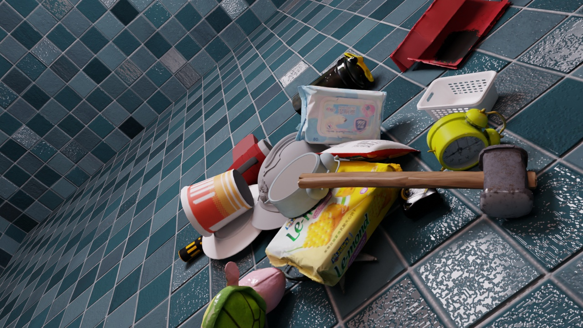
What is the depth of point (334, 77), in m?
1.056
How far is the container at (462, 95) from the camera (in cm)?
74.4
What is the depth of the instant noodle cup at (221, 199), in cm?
93.0
